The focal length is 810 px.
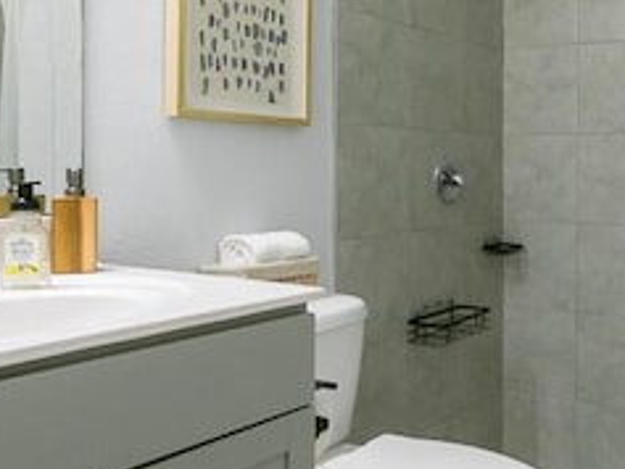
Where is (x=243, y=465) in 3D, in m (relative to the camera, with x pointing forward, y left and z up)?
(1.13, 0.09, -0.32)

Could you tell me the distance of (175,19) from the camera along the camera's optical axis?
1.69m

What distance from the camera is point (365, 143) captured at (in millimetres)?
2136

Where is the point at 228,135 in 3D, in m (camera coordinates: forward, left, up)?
(1.84, 0.17, 0.21)

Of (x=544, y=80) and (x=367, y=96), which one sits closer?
(x=367, y=96)

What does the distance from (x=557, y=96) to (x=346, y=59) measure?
839 mm

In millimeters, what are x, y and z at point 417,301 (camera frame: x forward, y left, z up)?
(2306, -309, -193)

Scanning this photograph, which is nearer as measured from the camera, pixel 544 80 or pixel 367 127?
pixel 367 127

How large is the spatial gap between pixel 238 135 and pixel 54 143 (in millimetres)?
400

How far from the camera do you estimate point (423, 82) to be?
2.31 m

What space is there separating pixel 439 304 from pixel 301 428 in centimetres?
123

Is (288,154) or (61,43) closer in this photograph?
(61,43)

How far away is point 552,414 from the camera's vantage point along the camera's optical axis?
2.59 m

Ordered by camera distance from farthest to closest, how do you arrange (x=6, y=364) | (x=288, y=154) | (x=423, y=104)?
1. (x=423, y=104)
2. (x=288, y=154)
3. (x=6, y=364)

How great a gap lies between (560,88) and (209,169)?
1290 mm

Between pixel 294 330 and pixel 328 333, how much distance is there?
1.46ft

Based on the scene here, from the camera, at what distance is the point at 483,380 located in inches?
102

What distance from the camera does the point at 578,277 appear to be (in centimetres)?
252

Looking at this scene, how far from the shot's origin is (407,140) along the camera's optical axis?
7.44 ft

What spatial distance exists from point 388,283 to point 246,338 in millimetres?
1102

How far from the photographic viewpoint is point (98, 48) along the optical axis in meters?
1.66

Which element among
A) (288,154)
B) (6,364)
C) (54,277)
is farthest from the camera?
(288,154)

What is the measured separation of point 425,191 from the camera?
2330 millimetres
